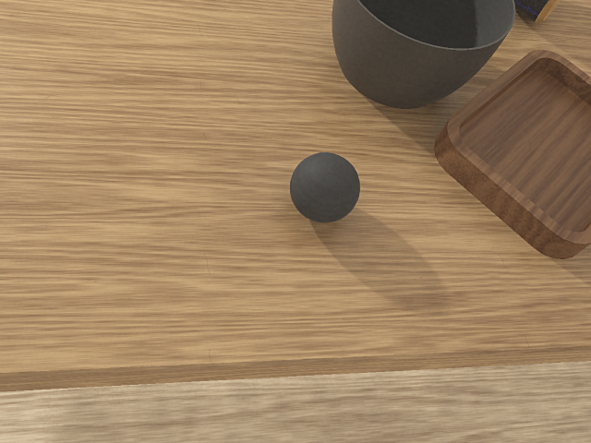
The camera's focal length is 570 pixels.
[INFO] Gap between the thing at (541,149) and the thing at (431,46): 1.2cm
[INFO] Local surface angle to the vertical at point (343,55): 18 degrees
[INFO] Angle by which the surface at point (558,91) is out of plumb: 90 degrees
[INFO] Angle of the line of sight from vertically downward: 32 degrees
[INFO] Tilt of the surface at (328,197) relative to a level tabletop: 49 degrees
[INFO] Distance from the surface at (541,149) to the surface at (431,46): 13.2cm
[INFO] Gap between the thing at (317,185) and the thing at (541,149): 8.0cm
